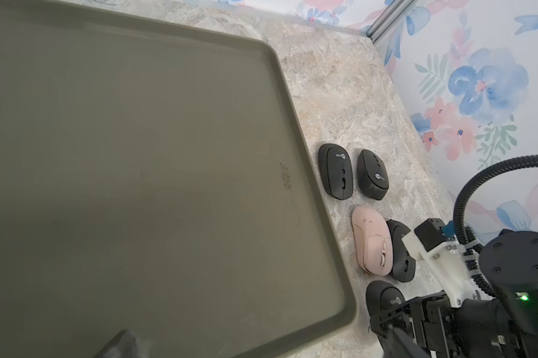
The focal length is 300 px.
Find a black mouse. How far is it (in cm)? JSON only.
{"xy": [333, 158], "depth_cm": 51.8}
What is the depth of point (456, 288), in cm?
33.3
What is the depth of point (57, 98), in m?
0.13
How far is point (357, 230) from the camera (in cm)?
48.9
